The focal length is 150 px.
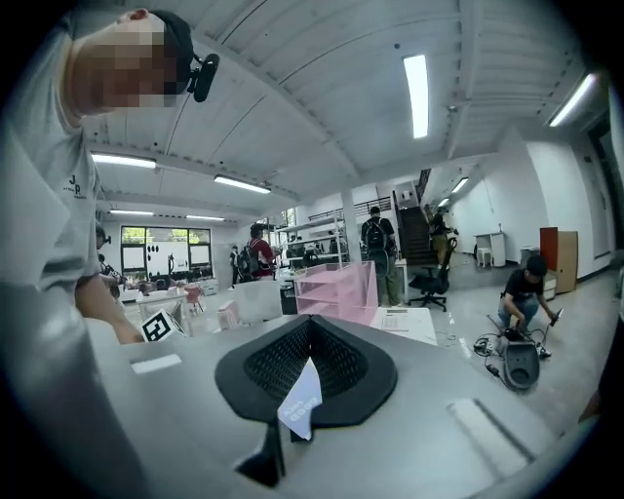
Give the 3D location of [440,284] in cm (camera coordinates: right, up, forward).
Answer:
(183.0, -59.4, 171.4)

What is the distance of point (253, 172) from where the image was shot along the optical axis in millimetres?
2831

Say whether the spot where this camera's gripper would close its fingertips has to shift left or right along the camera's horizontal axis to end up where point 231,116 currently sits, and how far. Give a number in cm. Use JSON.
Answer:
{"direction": "left", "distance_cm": 102.4}

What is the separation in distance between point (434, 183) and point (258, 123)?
15.297ft

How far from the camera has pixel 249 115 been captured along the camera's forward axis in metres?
1.428

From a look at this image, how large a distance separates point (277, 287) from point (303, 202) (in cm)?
335.5

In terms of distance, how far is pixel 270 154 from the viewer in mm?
2336

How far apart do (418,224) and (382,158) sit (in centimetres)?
456.6

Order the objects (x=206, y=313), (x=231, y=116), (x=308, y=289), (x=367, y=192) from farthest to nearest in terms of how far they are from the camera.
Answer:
1. (x=367, y=192)
2. (x=206, y=313)
3. (x=231, y=116)
4. (x=308, y=289)

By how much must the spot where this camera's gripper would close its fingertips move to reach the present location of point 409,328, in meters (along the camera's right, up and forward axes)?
(0.410, -0.307, 0.397)

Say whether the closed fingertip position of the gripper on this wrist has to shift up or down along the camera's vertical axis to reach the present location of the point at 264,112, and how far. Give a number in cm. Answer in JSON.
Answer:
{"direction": "up", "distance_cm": 167.9}

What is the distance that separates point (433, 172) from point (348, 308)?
4.680 m

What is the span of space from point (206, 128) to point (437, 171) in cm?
485.6

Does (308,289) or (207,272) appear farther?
(207,272)

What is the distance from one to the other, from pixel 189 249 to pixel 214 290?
2.012 m

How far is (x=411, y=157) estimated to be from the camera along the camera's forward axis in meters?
2.561

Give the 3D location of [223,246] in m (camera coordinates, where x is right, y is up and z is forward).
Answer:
(-3.750, -0.125, 5.626)

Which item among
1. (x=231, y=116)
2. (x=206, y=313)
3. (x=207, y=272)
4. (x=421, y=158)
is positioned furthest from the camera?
(x=207, y=272)

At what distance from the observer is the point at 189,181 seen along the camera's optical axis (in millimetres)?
2523

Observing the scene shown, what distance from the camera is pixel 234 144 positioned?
1.899 metres

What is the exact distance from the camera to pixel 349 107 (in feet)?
4.842

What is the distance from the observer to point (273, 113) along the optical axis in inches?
58.05

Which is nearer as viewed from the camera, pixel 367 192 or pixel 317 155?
pixel 317 155

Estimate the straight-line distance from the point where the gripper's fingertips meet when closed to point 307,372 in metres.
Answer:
0.418

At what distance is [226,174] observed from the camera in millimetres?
2587

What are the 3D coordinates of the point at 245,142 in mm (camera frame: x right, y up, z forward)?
(-1062, 1561, 1920)
